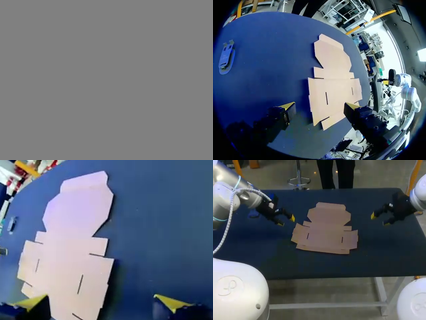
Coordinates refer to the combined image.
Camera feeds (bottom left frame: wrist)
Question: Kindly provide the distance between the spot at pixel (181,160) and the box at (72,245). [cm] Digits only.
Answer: 33

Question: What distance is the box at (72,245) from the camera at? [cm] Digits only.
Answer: 36

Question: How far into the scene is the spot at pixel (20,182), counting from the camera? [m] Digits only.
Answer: 3.13

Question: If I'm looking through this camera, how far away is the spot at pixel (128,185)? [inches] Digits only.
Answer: 13

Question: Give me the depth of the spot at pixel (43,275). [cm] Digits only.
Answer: 39

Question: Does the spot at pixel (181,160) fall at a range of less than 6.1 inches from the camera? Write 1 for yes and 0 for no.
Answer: 0

